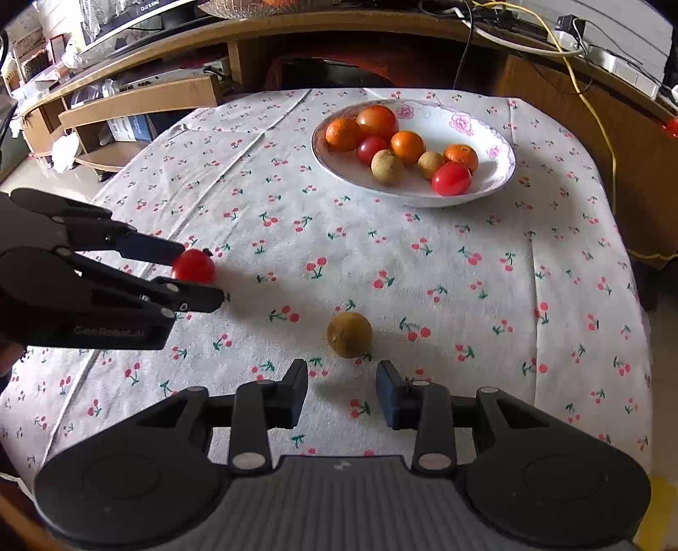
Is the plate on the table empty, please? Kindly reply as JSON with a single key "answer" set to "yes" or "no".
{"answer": "no"}

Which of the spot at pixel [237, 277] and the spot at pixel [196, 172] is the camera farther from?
The spot at pixel [196, 172] is the farther one.

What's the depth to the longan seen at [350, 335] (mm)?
The camera is 156 mm from the longan seen at [350, 335].

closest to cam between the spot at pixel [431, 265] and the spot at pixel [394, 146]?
The nearer one is the spot at pixel [431, 265].

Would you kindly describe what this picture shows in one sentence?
Two black robotic grippers are over a cherry-patterned tablecloth, one holding a small red fruit and the other open near a small round brown fruit, with a plate of assorted small fruits behind them.

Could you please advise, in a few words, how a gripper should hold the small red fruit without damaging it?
Gently, with a light squeeze.

